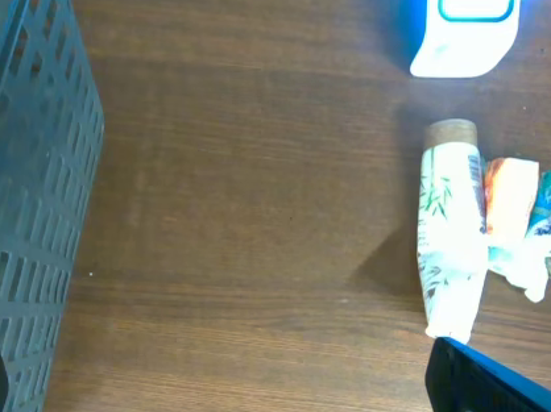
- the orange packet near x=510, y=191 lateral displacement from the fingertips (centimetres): right 25
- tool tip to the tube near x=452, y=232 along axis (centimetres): 27
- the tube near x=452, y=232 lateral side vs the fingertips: right
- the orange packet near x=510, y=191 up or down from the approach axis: down
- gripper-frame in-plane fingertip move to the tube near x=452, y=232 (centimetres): right 21 / down 11
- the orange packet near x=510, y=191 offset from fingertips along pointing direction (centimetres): 26
